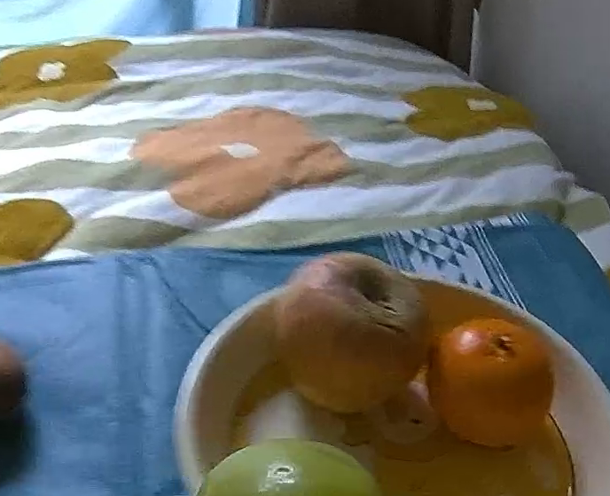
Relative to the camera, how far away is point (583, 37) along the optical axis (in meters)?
1.10

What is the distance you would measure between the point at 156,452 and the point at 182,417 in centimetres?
3.9

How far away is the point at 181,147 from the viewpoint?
35.81 inches

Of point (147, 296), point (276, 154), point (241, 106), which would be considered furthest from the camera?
point (241, 106)

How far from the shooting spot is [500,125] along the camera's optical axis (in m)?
1.00

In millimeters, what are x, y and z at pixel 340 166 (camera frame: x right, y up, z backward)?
(49, 113, -905)

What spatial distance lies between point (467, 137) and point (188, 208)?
44.1 cm

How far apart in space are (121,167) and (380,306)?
0.65 metres

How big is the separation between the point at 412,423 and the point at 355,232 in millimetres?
492

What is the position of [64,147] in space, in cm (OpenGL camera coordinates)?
(-34.1, 15.3, -90.3)

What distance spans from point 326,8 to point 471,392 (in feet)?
4.42

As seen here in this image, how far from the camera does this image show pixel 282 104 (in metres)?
1.04

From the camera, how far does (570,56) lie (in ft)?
3.76

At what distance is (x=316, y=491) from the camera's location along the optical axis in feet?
0.42

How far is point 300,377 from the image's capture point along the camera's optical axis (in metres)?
0.29

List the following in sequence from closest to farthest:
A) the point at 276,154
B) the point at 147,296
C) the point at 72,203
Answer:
the point at 147,296, the point at 72,203, the point at 276,154

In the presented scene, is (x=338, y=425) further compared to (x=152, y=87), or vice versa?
(x=152, y=87)

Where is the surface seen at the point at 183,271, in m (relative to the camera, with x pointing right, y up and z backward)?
(-0.074, -0.014, -0.398)

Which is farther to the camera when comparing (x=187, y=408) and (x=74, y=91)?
(x=74, y=91)

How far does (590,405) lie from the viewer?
292mm

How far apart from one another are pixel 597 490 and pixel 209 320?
0.22 m

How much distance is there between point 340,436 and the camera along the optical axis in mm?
297

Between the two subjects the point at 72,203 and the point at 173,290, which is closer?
the point at 173,290
